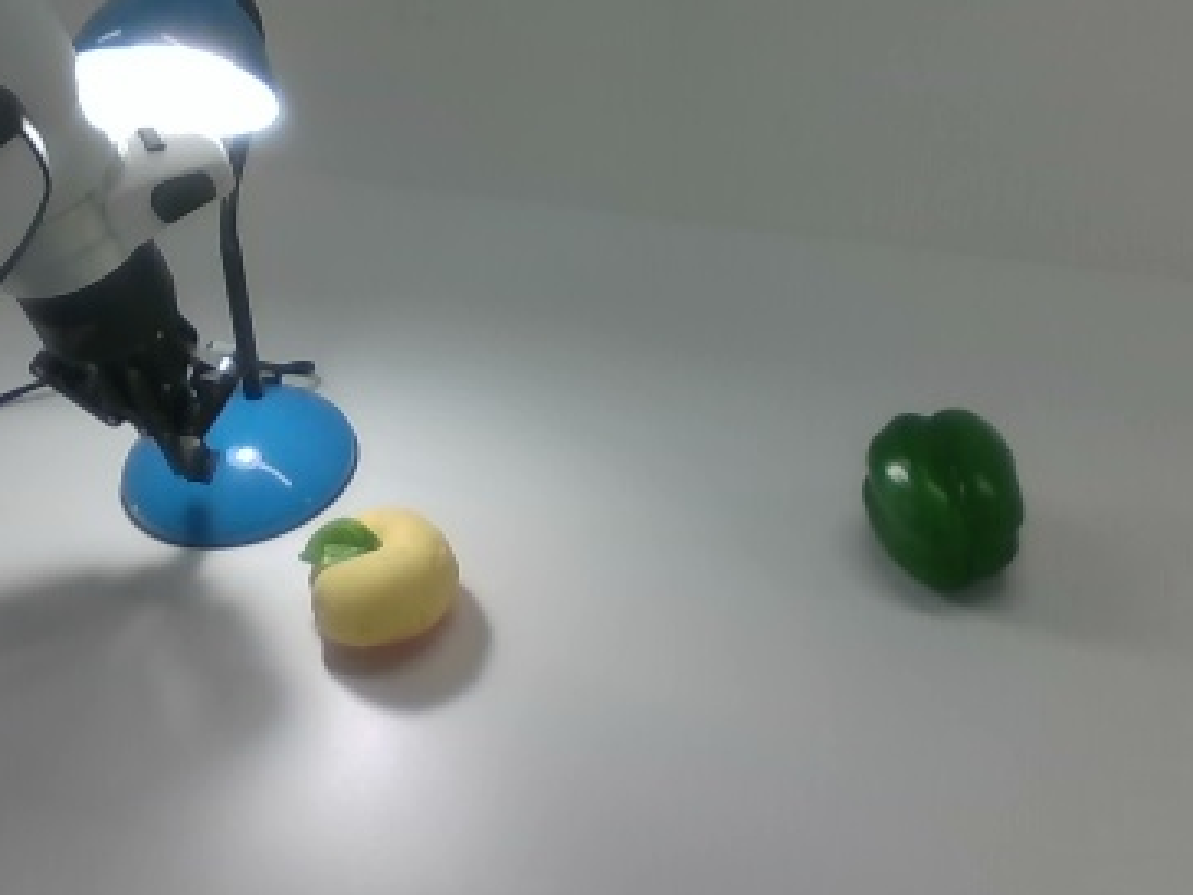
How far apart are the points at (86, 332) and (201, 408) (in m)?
0.086
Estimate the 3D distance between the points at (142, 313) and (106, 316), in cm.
2.0
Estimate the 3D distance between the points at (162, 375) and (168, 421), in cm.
4.0
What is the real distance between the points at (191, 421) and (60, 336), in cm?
9.9
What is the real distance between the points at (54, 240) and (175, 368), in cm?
12.0
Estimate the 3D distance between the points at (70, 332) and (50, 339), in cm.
1.6
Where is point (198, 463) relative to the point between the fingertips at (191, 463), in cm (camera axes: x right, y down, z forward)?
0.6, -0.2, -1.7
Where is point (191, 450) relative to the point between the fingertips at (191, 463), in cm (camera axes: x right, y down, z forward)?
0.3, -0.9, -2.5
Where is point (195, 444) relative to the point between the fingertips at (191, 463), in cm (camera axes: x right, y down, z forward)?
0.5, -1.3, -2.6
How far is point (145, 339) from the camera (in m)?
0.999
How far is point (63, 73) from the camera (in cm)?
90.2
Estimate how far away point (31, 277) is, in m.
0.946
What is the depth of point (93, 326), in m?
0.979
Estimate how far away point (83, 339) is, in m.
0.985
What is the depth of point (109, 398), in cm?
105.5
